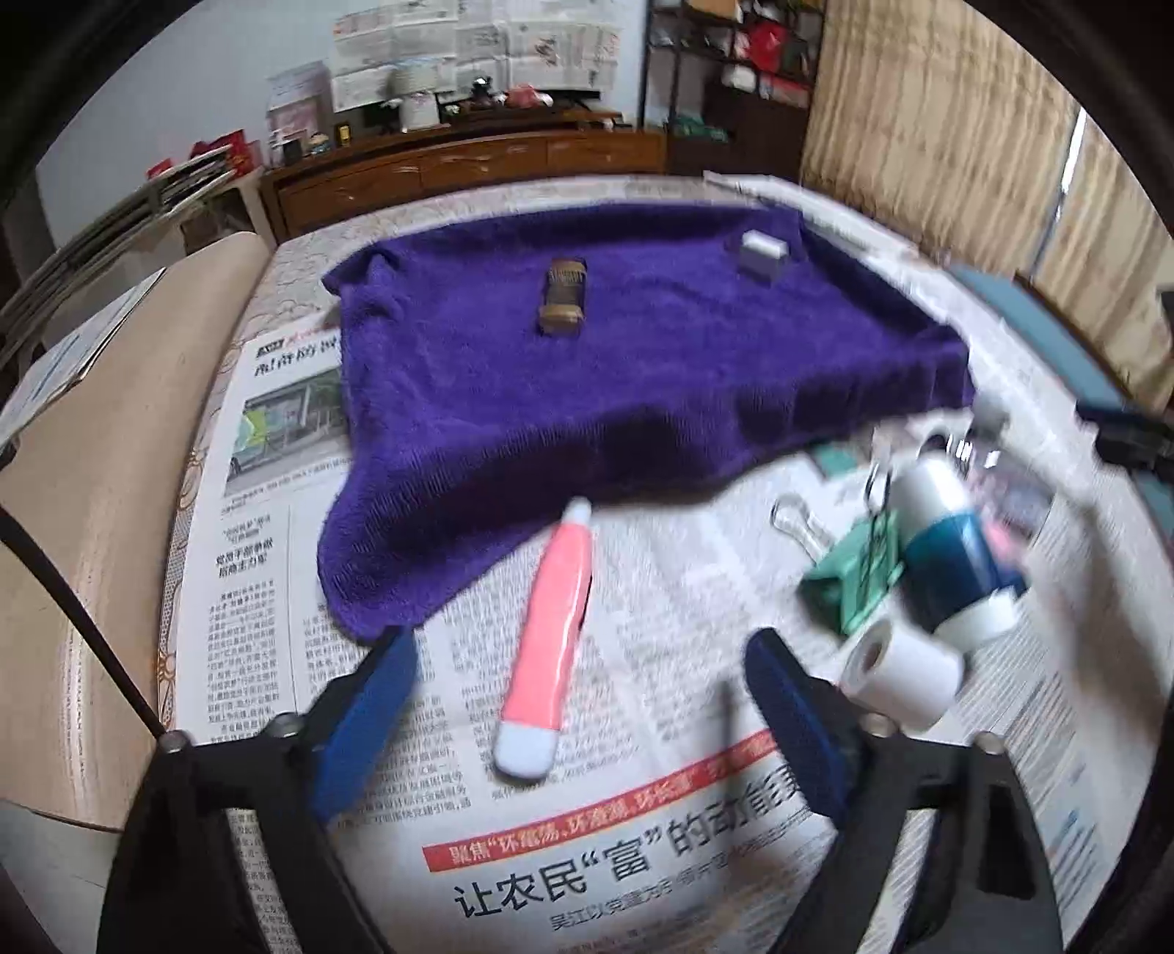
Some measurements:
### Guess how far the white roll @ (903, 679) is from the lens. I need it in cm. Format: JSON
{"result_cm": 9.7}

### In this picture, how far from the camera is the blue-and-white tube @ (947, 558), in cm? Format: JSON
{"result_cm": 11.9}

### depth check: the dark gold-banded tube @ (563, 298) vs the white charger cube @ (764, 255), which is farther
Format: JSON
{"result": "white charger cube"}

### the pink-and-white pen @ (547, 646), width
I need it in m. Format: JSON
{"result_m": 0.016}

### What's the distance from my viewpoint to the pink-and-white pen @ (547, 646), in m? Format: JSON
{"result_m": 0.119}

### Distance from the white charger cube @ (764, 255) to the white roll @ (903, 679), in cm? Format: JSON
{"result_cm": 27.3}

